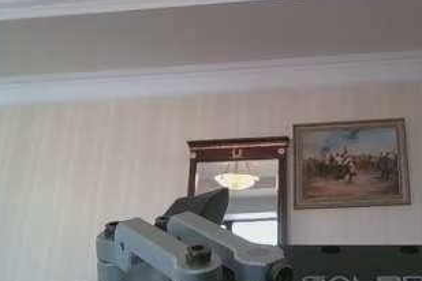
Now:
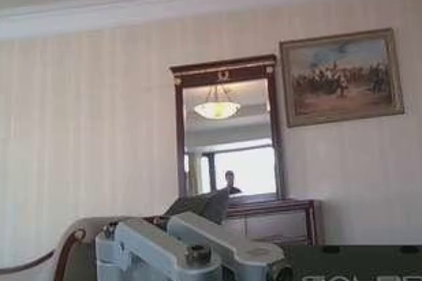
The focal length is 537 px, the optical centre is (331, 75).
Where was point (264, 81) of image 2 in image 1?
[275, 161]
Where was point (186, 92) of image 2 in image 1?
[200, 165]
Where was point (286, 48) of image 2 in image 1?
[299, 131]
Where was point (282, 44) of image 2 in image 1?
[295, 126]
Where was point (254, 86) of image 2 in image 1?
[265, 166]
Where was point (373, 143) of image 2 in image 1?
[377, 233]
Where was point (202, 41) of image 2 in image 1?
[221, 118]
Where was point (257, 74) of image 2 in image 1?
[269, 154]
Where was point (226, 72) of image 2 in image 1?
[239, 150]
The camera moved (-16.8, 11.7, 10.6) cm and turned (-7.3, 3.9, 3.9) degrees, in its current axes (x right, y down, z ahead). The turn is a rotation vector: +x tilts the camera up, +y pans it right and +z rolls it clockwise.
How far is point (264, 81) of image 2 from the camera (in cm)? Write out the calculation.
In image 1: (275, 161)
Lens distortion: small
Without the rotation = (275, 161) rotated by (7.3, -3.9, -3.9) degrees = (242, 97)
Shift in x = 242 − 264 = -22 px
Pixels from centre = 242 − 331 = -89 px
Depth = (focal length × move right − pixels from centre × move ahead) / shift = (537 × (-16.8) − (-89) × 10.6) / (-22) = (-9021.6 − (-943.4)) / (-22) = -8078.2 / (-22) = 367.2 cm
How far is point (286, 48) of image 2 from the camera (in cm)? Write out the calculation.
In image 1: (299, 131)
Lens distortion: small
Without the rotation = (299, 131) rotated by (7.3, -3.9, -3.9) degrees = (264, 66)
Shift in x = 264 − 286 = -22 px
Pixels from centre = 264 − 331 = -67 px
Depth = (focal length × move right − pixels from centre × move ahead) / shift = (537 × (-16.8) − (-67) × 10.6) / (-22) = (-9021.6 − (-710.2)) / (-22) = -8311.4 / (-22) = 377.8 cm
